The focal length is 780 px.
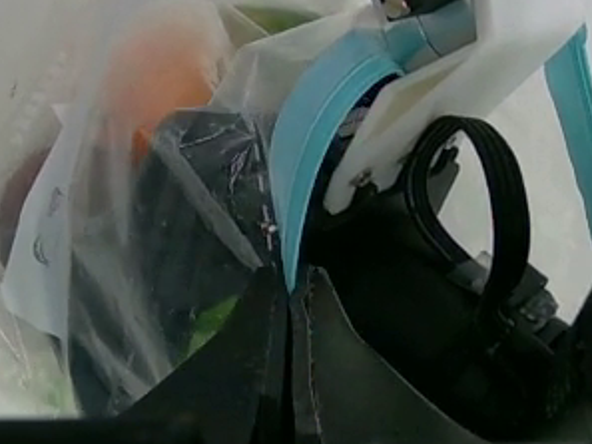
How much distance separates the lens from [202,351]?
0.10 meters

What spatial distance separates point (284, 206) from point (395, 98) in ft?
0.11

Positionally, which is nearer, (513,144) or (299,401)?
(299,401)

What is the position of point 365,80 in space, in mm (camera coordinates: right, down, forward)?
(14, -28, 152)

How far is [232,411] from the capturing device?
8.2cm

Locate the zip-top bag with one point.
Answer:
(86, 218)

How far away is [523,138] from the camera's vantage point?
0.42 metres

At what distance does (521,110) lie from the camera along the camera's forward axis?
417 millimetres

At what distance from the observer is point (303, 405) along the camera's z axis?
3.34 inches

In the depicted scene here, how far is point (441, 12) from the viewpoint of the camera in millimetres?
149

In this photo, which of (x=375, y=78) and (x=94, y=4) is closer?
(x=375, y=78)

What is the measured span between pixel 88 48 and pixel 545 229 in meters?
0.26

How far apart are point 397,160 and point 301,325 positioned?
0.08m

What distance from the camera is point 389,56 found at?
15.3 centimetres

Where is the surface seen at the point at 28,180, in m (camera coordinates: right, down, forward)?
(-0.100, -0.016, 0.289)

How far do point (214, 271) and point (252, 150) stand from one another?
2.8 centimetres

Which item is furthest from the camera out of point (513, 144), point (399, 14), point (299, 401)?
point (513, 144)

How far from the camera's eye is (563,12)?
0.516 feet
